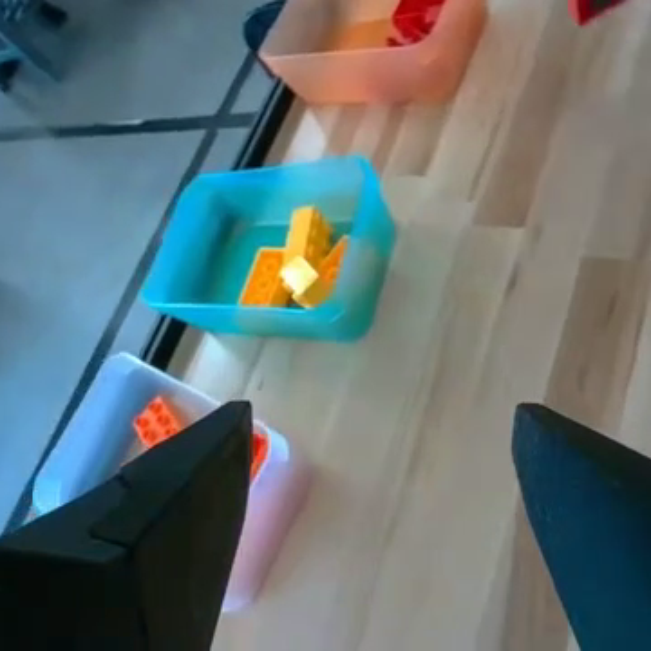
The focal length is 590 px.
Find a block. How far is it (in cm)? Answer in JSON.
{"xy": [158, 418], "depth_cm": 46.9}
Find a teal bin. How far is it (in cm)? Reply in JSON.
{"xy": [237, 205], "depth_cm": 53.1}
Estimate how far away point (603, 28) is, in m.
0.455
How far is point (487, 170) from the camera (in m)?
0.447
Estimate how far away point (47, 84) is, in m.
3.333
